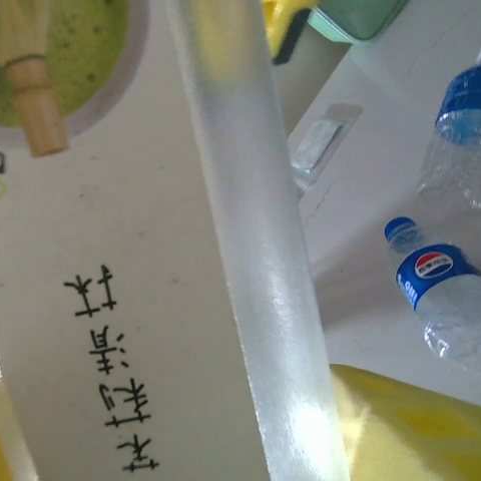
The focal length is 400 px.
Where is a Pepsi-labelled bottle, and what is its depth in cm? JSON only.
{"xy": [461, 308], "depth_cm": 27.7}
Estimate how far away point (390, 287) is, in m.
0.395
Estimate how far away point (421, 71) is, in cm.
48.9
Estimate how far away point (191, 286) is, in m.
0.057
